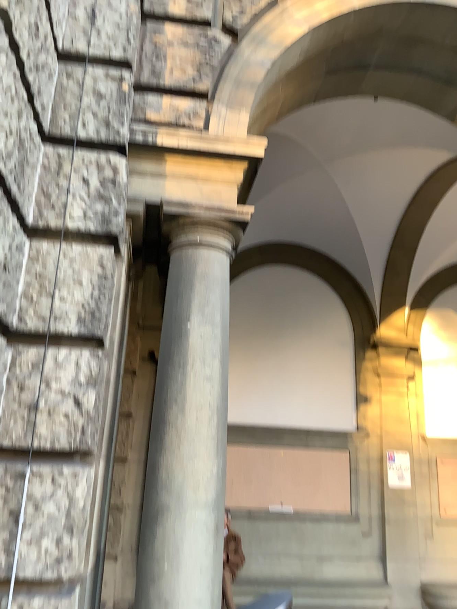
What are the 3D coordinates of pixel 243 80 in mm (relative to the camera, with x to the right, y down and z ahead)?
(89, -1348, 3294)

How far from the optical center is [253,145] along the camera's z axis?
308 centimetres

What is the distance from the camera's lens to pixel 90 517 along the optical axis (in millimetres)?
2383

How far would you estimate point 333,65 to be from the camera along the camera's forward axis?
14.1 feet

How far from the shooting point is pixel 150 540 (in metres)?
2.60

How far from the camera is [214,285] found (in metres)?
2.94

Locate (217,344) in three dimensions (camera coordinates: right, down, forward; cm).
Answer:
(-6, 20, 284)

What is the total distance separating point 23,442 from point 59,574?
21.5 inches

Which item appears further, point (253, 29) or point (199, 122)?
point (253, 29)

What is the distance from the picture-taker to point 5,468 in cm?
225

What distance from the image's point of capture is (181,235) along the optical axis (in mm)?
2995

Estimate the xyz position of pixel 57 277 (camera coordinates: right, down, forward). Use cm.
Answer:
(-80, -13, 255)

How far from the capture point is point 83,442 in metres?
2.40

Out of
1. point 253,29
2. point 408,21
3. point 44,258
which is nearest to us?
point 44,258

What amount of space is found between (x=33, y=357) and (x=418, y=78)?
3.73 meters

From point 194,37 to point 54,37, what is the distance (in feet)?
2.72

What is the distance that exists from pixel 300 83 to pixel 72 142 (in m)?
2.14

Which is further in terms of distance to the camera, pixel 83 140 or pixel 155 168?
pixel 155 168

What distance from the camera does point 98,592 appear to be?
11.2ft

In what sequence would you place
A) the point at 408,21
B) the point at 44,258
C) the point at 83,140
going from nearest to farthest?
the point at 44,258
the point at 83,140
the point at 408,21

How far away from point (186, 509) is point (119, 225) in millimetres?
1411

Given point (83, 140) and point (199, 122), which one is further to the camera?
point (199, 122)

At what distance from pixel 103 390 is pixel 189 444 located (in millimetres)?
496
